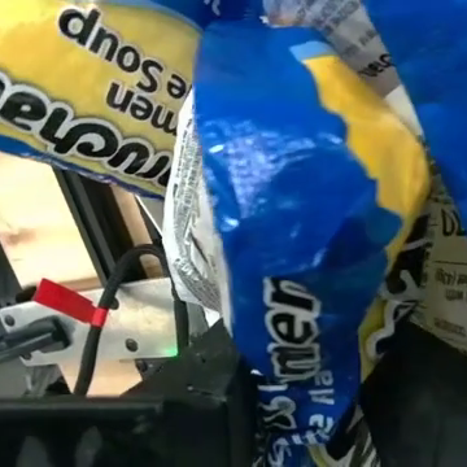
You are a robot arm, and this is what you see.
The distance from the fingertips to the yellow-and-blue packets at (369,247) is 5.5 cm.
